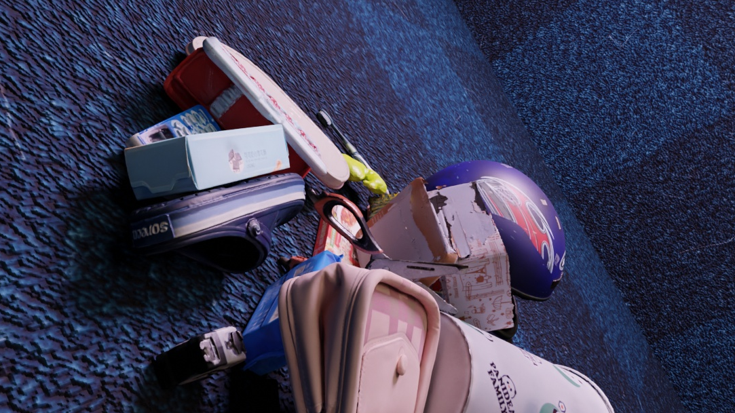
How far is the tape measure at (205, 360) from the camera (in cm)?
54.2
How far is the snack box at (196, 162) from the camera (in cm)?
62.5
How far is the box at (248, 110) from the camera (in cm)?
72.8
